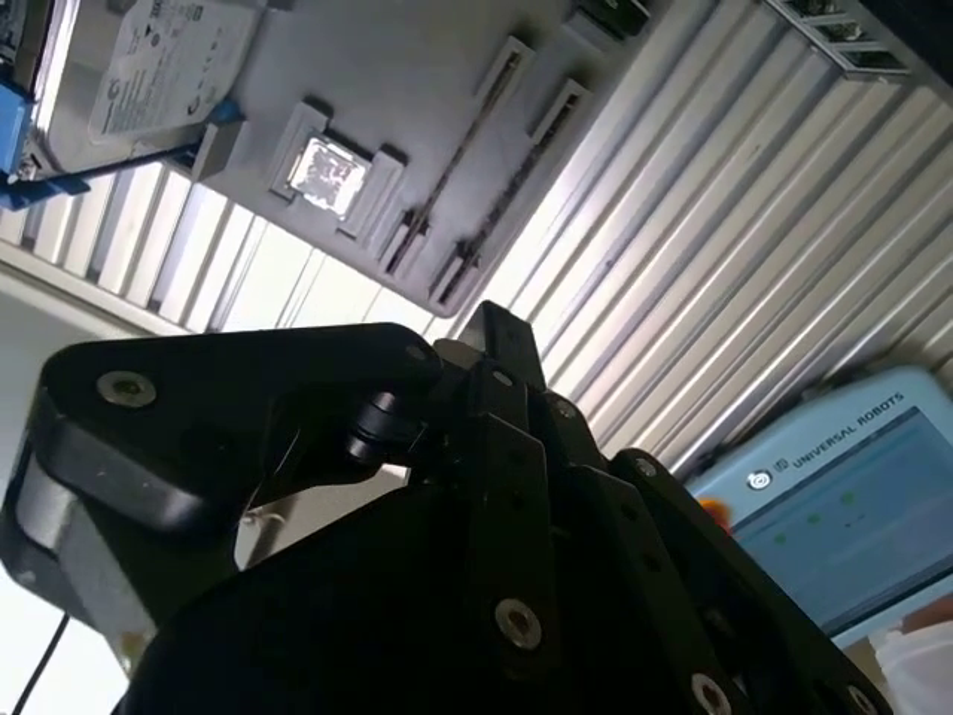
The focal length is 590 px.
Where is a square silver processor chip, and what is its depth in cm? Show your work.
Position in the image: (329, 175)
Edges: (298, 158), (358, 193)
Size in pixels = sqrt((358 - 298)**2 + (193 - 158)**2) = 69 px
True size ~ 3.7 cm
Depth = focal length * true size / size in pixels = 590 * 3.7 / 69 = 31.6 cm
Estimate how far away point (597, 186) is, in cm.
34.7
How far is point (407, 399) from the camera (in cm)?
10.5
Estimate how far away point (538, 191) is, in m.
0.344
